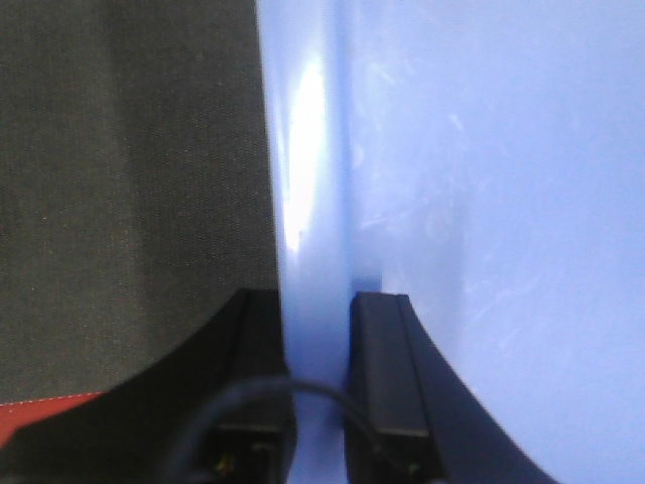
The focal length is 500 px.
Out of the point at [30, 192] and the point at [475, 357], which is closer in? Answer: The point at [475, 357].
Could you tell me how far apart the point at [541, 158] and the point at [475, 357] really are? Roughly is fine. Write numbers in words. Answer: Sixty-four millimetres.
Depth estimate for the point at [541, 158], please. Roughly is fine. Write numbers in words. Answer: One hundred forty-four millimetres.
What is the direct line distance between the point at [220, 96] and the point at [218, 129]? Roughly is fine. Write numbers in words. Answer: Sixteen millimetres.
depth from camera for the point at [220, 96]
Roughly is fine. Write numbers in words. Answer: Two hundred forty-three millimetres.
Along the viewing direction, how far away is the point at [145, 206]? Roughly is fine. Write numbers in words. Answer: Two hundred seventy millimetres.
Are the camera and the point at [218, 129] separated by more than 550 millimetres? True or false? Answer: False.
